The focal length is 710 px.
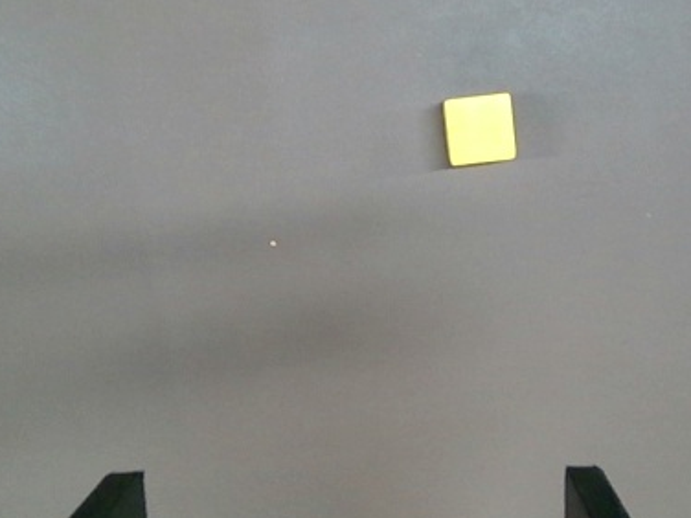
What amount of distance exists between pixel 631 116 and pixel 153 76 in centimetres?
38.9

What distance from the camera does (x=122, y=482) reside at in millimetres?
158

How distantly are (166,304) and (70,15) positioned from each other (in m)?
0.25

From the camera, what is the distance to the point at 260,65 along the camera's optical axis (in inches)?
22.66

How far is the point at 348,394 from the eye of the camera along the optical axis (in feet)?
2.06

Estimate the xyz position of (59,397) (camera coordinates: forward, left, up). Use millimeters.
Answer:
(659, 253, -122)

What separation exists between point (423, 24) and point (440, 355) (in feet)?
0.90

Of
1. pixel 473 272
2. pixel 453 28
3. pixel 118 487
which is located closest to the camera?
pixel 118 487

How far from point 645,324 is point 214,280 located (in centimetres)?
36.8

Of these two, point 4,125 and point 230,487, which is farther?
point 230,487

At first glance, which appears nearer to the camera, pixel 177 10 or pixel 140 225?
pixel 177 10

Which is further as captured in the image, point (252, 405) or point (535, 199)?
point (252, 405)

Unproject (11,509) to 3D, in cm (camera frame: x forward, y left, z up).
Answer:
(68.9, 30.5, -23.0)

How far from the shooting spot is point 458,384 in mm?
615

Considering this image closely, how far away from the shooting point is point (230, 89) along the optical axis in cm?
58.2

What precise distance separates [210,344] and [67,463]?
17.9 centimetres

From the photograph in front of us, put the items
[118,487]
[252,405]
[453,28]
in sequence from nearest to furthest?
1. [118,487]
2. [453,28]
3. [252,405]

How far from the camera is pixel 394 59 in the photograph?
563mm

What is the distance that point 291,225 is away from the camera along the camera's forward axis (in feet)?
1.97

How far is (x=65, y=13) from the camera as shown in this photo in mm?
584

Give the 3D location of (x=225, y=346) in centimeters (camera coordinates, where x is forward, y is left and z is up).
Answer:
(63.1, 10.3, -7.5)

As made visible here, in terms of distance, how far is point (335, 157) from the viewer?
1.919 ft

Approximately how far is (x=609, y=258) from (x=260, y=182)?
0.30 metres
